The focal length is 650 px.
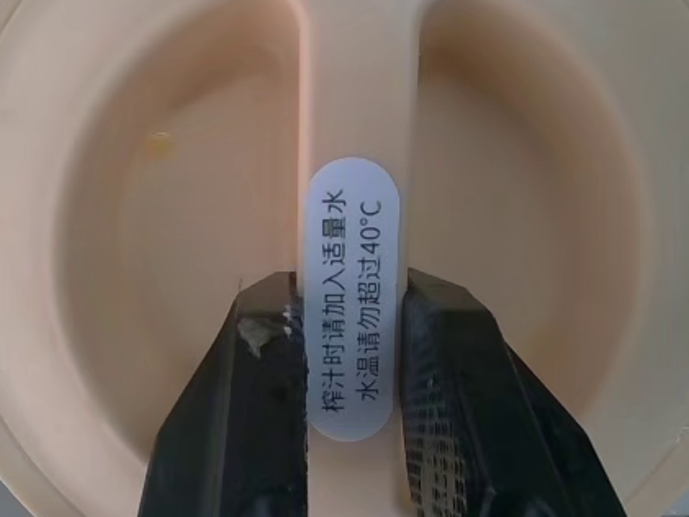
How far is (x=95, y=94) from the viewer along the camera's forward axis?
0.089 metres

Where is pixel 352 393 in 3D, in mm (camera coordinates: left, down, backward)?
(-1, 19, -91)

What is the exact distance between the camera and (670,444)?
0.107 m

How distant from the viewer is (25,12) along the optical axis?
0.087 m

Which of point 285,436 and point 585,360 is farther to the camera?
point 585,360

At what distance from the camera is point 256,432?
0.210 ft

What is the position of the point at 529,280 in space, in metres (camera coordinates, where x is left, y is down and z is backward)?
(-0.033, 0.004, -0.118)

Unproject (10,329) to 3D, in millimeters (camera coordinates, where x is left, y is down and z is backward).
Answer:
(50, 11, -93)

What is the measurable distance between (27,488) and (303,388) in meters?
0.061

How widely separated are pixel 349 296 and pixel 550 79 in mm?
48

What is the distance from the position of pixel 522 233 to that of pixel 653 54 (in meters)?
0.035

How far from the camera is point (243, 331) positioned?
7.5cm

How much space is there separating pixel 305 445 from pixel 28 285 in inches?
2.06

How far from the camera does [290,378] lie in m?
0.070

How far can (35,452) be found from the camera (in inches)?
3.88

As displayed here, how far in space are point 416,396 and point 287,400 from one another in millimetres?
22

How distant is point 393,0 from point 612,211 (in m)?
0.048

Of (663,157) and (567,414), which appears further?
(663,157)

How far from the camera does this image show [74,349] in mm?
94

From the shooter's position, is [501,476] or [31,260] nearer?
[501,476]

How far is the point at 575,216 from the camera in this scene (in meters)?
0.112
